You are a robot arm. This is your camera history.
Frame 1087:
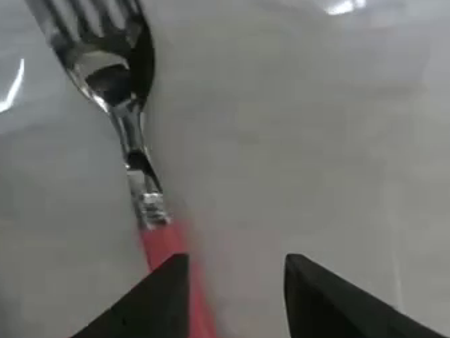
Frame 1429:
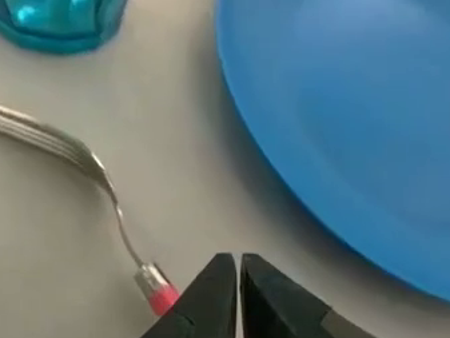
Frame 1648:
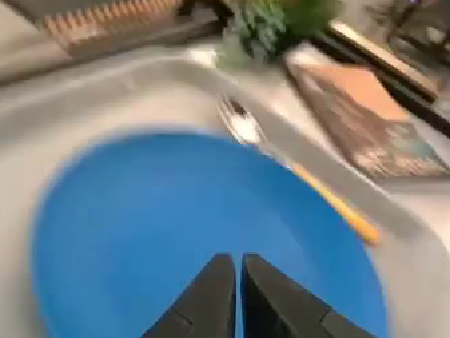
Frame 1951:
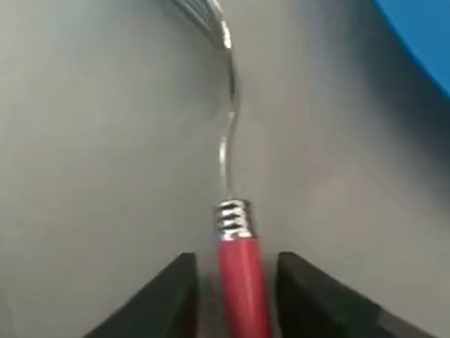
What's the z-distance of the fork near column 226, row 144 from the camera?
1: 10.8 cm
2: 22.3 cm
1
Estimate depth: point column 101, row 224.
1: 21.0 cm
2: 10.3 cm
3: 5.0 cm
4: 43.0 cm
2
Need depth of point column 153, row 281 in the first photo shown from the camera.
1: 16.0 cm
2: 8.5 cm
2
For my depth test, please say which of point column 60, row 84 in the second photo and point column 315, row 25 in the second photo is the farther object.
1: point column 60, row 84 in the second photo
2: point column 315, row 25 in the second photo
2
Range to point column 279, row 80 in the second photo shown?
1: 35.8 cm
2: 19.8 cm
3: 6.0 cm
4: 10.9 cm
2
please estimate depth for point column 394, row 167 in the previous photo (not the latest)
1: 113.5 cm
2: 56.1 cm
2
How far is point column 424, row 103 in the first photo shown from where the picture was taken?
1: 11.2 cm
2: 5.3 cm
1
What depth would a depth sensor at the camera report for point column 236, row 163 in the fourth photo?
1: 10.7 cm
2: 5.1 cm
1
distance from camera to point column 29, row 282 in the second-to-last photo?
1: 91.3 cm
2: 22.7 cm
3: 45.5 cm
2
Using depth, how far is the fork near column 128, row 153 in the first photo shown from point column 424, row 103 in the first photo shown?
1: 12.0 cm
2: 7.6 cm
2
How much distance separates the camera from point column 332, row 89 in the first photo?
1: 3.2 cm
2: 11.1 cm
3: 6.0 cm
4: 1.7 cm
2
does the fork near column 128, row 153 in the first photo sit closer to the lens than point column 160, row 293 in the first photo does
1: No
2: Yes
1
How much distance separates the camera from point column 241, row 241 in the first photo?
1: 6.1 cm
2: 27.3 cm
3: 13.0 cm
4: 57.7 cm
3
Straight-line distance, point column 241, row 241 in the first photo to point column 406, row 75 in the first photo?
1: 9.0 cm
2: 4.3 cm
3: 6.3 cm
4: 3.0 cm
3
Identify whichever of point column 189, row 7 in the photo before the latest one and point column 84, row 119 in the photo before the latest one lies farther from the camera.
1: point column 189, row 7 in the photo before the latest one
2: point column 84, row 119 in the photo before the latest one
1
